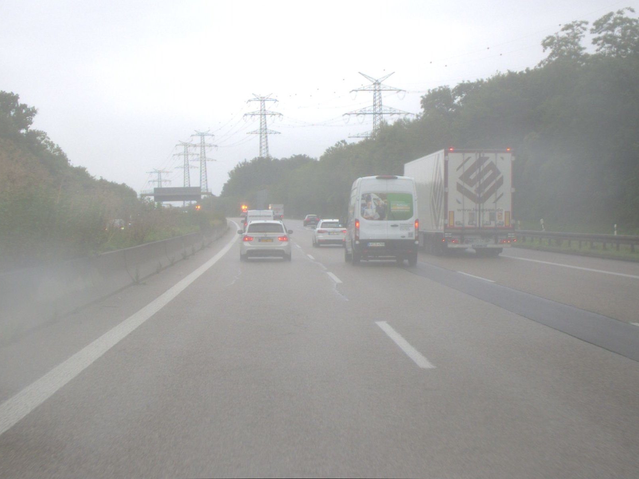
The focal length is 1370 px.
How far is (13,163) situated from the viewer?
20.1m

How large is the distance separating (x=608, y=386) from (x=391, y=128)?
37.3 metres

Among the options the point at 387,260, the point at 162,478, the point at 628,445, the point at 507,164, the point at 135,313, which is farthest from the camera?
the point at 507,164

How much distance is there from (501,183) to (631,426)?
129ft

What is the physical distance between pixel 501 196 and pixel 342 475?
41492 mm

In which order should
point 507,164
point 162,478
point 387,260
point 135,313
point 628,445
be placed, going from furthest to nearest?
point 507,164
point 387,260
point 135,313
point 628,445
point 162,478

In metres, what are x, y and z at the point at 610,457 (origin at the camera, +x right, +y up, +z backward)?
(1.88, -1.40, -8.88)

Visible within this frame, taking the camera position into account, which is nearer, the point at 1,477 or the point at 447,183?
the point at 1,477

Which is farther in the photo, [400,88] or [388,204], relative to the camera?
[400,88]

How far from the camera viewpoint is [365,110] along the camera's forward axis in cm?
4901

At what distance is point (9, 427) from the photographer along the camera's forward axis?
10.0m

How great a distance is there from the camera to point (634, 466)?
850cm

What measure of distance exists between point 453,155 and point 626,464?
40.9 m

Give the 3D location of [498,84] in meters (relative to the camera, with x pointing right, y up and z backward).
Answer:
(6.37, 5.51, -48.81)

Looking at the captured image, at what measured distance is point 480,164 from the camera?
49.0 metres

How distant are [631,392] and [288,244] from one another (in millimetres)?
32901

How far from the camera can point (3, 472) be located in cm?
811

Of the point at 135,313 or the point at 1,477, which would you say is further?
the point at 135,313

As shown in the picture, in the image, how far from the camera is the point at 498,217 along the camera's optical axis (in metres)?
49.1

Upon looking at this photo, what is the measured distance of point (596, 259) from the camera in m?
48.7

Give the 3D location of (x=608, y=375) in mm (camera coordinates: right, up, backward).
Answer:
(2816, -1319, -13408)

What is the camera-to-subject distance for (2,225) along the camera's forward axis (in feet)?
56.9

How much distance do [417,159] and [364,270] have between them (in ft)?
14.4
